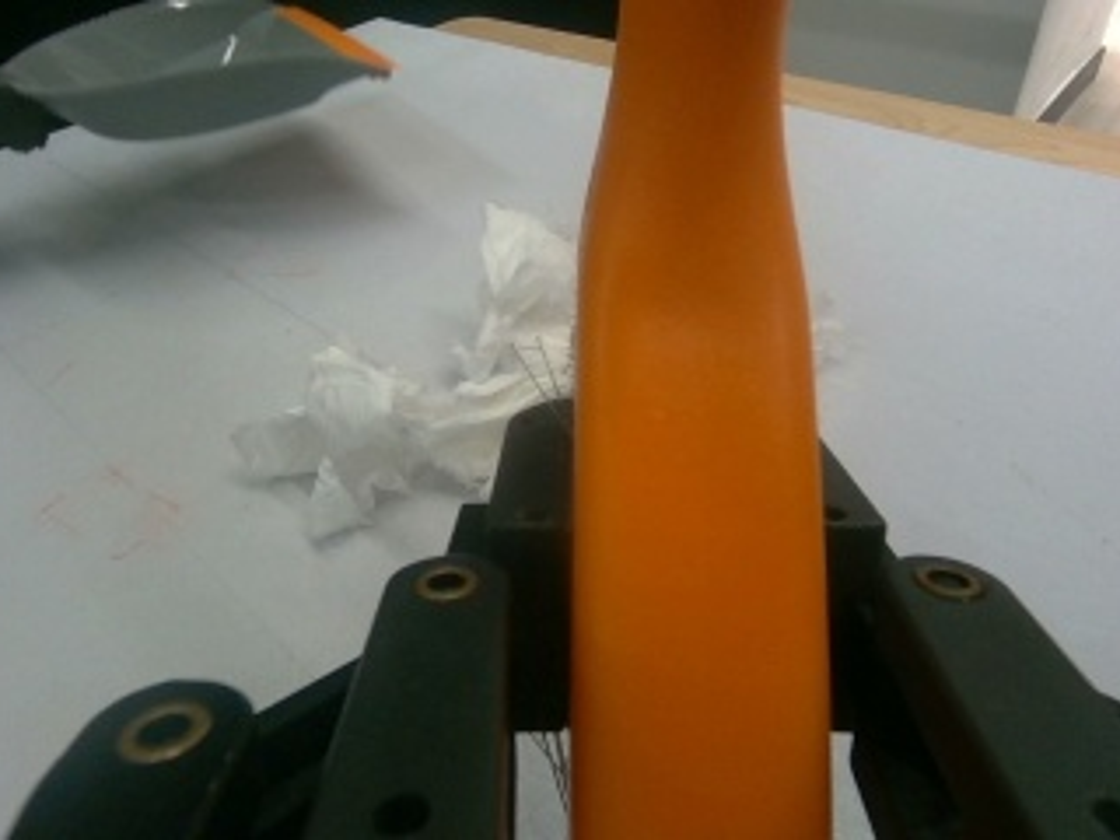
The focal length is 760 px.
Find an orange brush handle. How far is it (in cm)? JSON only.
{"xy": [701, 712], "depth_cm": 6.5}
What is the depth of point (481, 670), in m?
0.061
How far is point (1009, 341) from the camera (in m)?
0.276
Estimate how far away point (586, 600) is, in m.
0.070
